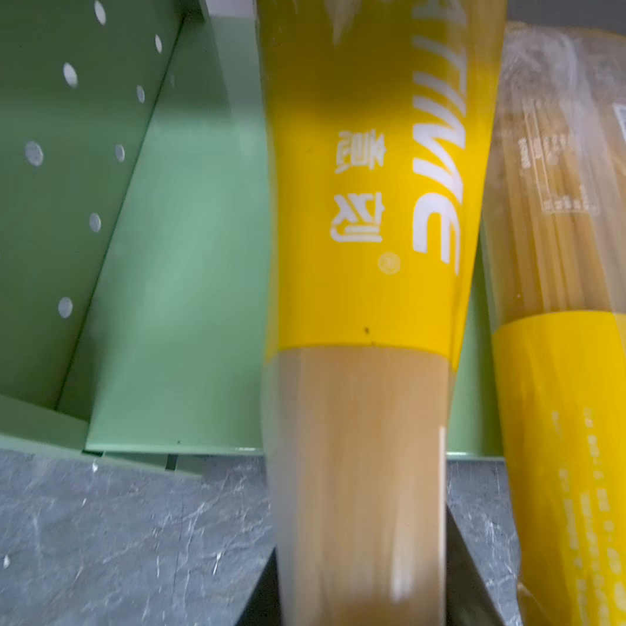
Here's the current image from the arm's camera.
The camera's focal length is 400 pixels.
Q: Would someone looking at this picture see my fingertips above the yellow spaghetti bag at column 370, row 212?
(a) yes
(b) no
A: b
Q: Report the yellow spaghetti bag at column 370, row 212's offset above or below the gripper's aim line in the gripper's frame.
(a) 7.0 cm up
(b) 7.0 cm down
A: a
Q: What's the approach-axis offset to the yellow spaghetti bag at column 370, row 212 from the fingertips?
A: 0.8 cm
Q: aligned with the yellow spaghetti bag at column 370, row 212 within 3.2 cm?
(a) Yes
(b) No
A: b
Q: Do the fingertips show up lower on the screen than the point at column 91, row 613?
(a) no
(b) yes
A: a
